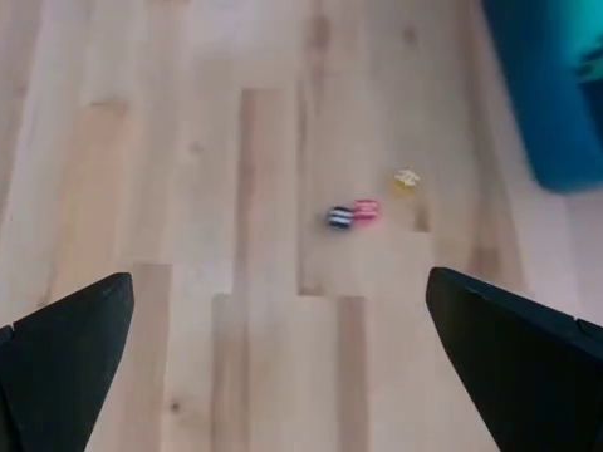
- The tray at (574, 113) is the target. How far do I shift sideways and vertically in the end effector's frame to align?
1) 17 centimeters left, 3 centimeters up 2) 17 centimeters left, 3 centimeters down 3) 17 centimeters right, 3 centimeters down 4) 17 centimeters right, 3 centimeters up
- 4)
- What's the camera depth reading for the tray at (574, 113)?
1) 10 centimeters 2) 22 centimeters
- 2)
